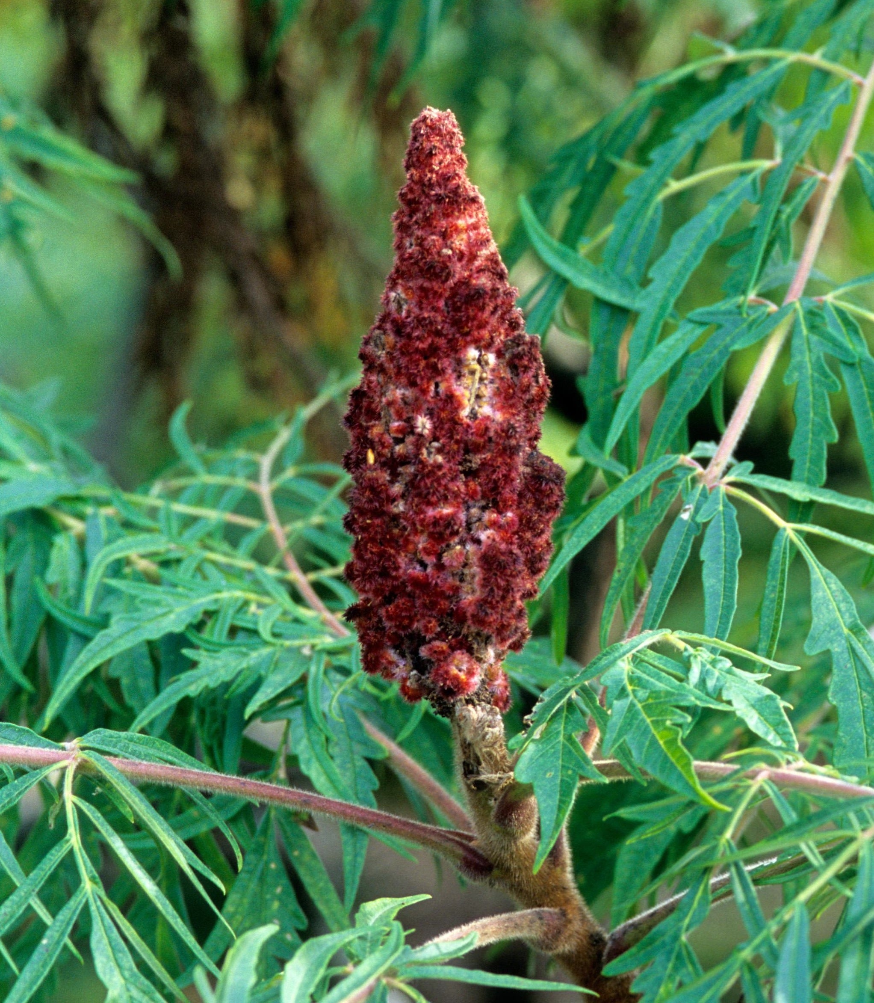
depth reading for the fuzzy red drupe (mm)	447
the fuzzy red drupe width, estimated (mm)	52
the fuzzy red drupe end-to-end length (mm)	155
